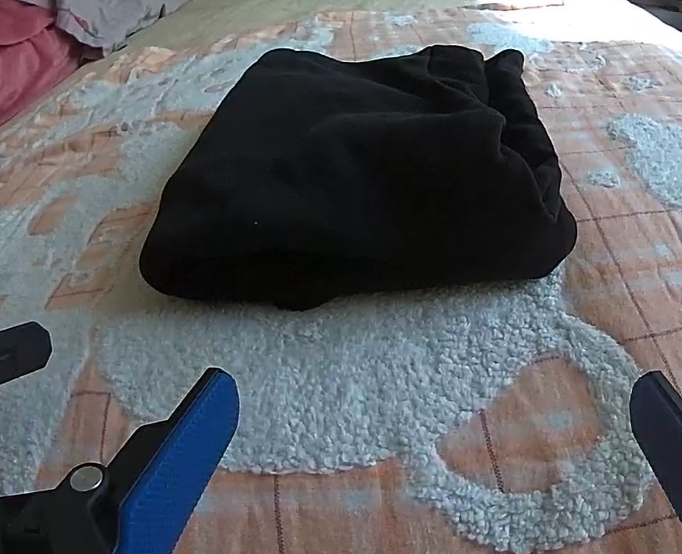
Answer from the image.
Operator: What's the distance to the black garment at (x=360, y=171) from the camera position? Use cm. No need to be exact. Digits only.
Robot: 22
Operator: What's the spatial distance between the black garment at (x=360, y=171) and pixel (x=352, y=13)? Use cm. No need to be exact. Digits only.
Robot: 56
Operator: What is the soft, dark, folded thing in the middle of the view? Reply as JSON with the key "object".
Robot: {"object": "folded black garment"}
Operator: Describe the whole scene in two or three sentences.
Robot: A folded black piece of fabric, likely a garment, lies on an orange checked bedspread with raised fluffy white patterns. Dark gripper parts, one with a blue face, reach in from the lower left and right edges. Pink and greyish cloth is bunched up in the top left corner.
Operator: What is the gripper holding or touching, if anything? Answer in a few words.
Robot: Nothing; its jaws are open.
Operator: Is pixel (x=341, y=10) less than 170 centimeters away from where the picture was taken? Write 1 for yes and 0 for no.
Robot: 1
